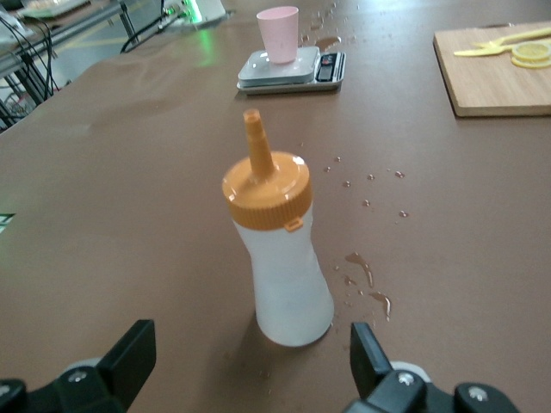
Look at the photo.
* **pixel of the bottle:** [280, 258]
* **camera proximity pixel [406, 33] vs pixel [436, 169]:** pixel [436, 169]
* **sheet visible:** NO
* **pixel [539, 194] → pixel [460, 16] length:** 0.640 metres
